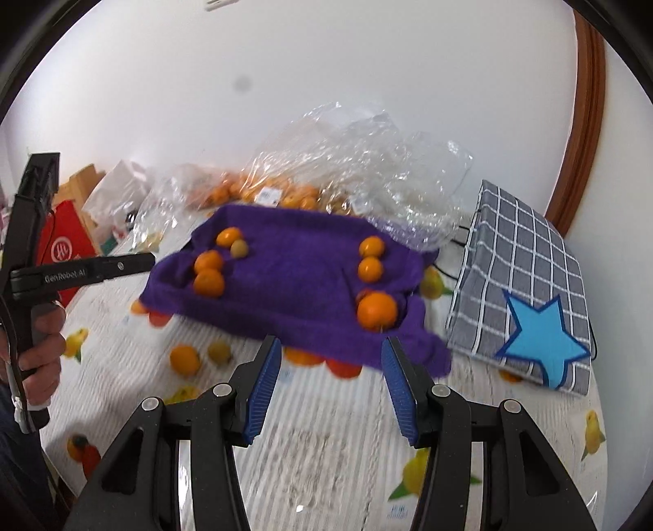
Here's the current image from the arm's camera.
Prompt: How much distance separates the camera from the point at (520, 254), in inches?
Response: 12.2 inches

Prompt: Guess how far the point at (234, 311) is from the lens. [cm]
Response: 24.8 centimeters

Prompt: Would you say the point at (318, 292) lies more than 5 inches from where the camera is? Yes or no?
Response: Yes

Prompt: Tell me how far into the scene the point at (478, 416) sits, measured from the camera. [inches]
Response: 2.5 inches

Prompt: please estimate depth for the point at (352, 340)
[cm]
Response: 23.2 centimeters

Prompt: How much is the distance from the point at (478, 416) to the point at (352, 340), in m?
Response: 0.172 meters

